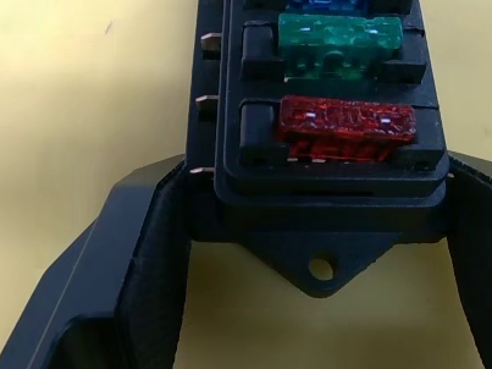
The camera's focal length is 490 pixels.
Operator: For a two-finger grasp, how wide is the green fuse at column 322, row 47? No need to be exact.
Robot: Around 0.01 m.
Operator: How big is the green fuse at column 322, row 47 along its longest side? No need to be exact.
Robot: Around 0.02 m.
Operator: how long the red fuse at column 320, row 128 in real life
No need to be exact.
Robot: Around 0.02 m.
Operator: What's the range from the camera to the red fuse at column 320, row 128? No need to be exact.
Robot: Around 0.08 m.
